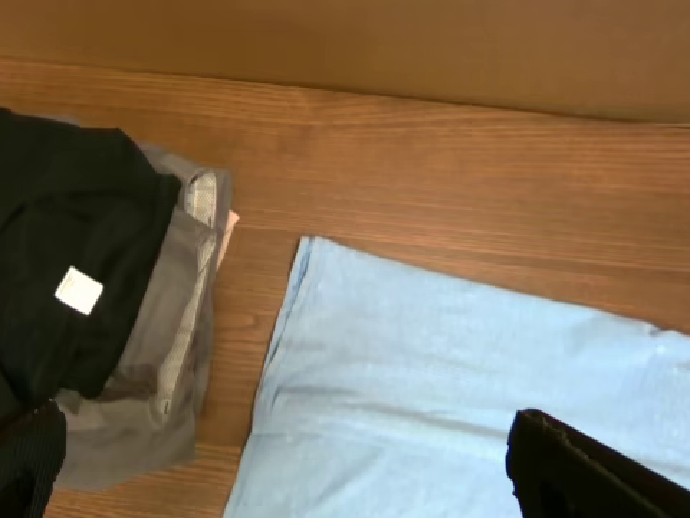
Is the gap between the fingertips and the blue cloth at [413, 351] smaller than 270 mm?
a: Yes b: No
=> b
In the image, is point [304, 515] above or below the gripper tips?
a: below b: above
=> a
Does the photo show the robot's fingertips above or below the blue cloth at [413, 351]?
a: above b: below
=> b
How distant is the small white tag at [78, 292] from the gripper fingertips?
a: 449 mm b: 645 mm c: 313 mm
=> c
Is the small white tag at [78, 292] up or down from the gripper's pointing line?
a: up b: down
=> b
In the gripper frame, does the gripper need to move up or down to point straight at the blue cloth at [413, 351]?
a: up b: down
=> b
